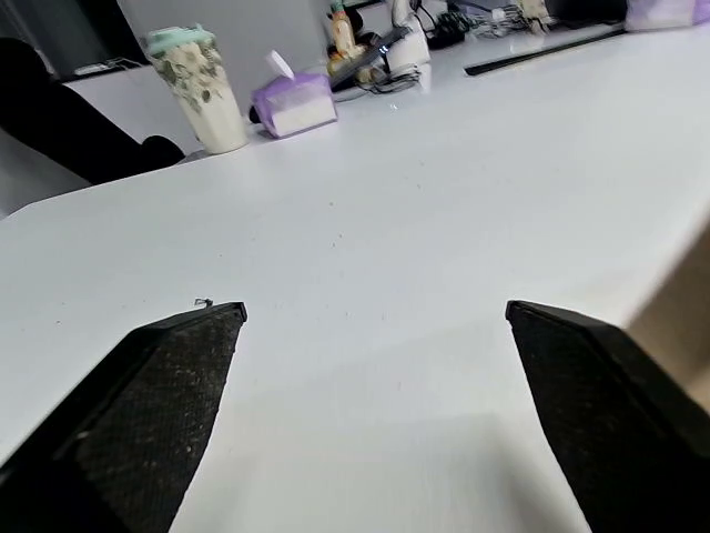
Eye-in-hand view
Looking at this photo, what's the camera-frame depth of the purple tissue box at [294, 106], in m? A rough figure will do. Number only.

0.44

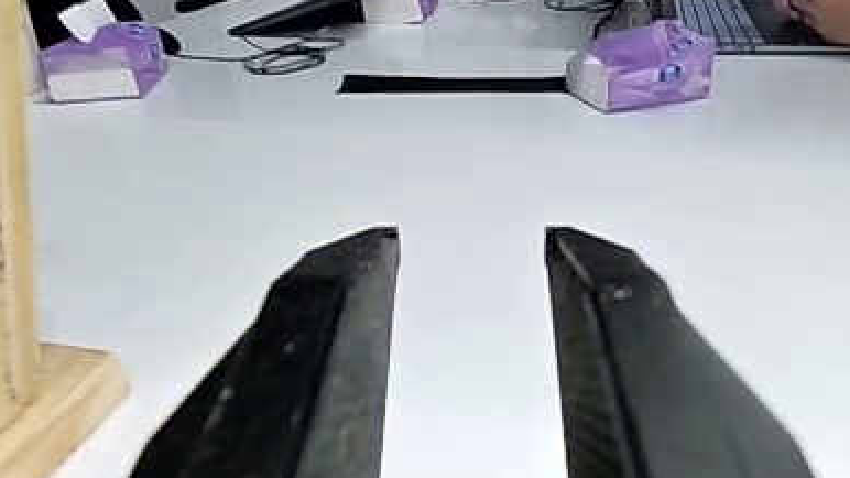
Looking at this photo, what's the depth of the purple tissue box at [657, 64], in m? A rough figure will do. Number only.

0.61

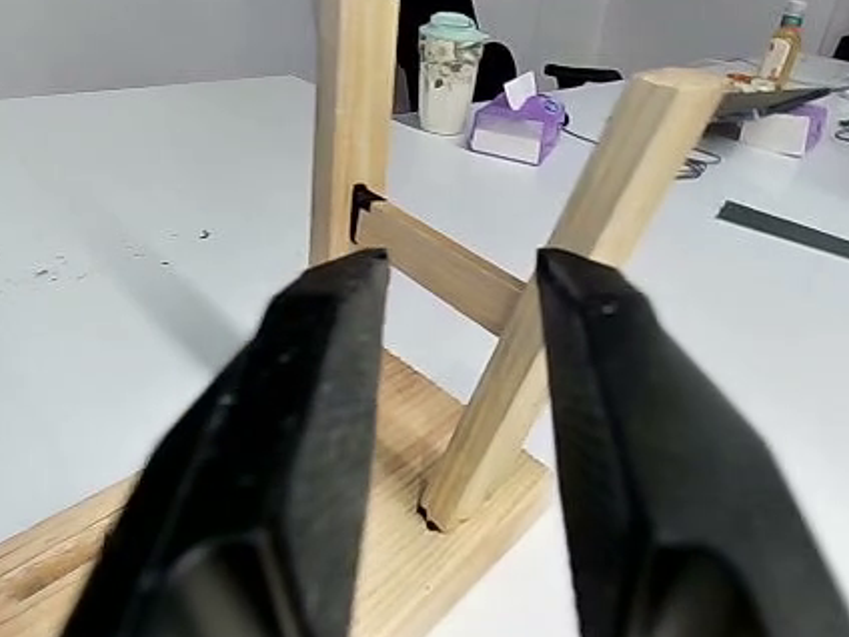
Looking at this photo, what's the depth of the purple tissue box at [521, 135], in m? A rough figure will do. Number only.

0.74

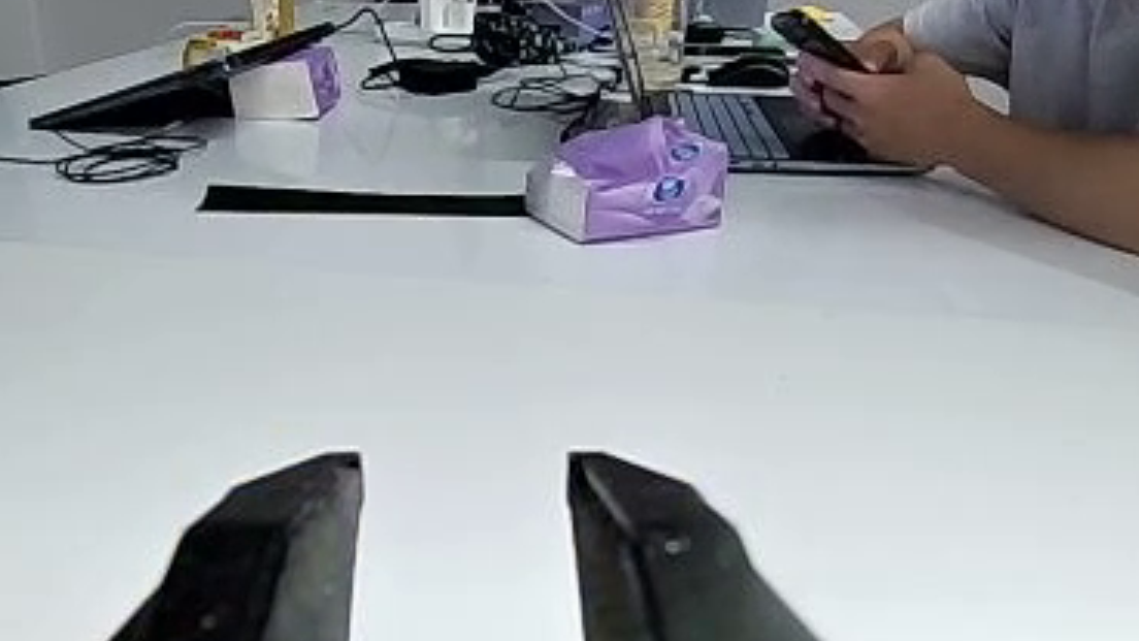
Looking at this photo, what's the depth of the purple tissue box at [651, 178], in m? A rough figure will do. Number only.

0.63

